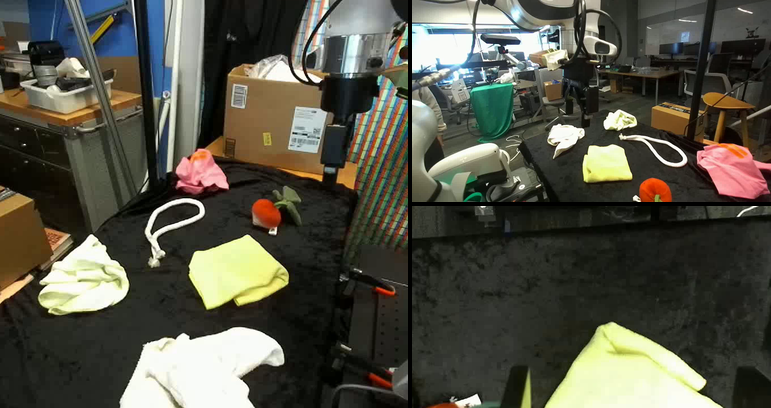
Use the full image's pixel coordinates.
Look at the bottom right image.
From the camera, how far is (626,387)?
41.9 cm

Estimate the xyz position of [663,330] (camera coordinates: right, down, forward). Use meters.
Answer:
(0.080, 0.027, 0.432)

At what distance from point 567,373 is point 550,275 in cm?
11.1

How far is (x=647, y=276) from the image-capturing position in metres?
0.42

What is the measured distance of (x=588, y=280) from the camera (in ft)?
1.35

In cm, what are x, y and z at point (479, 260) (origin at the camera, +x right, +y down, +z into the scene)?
(-11.8, -4.9, 39.5)

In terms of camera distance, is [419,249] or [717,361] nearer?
[419,249]

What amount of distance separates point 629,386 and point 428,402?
22.5cm

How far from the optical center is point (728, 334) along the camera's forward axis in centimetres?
44.2

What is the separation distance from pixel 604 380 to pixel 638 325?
0.236 ft

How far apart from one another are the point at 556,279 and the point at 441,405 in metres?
0.18

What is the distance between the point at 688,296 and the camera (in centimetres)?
42.9

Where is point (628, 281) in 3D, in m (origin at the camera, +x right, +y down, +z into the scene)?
(0.039, -0.027, 0.419)

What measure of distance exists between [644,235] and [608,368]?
0.15 meters

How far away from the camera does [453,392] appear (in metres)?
0.41

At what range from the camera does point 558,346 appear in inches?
16.53

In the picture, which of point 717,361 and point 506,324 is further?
point 717,361

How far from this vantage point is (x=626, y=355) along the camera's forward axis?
16.31 inches

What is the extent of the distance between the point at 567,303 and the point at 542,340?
1.94 inches

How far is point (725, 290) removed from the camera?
43.3cm

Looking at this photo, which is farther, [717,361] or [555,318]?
[717,361]
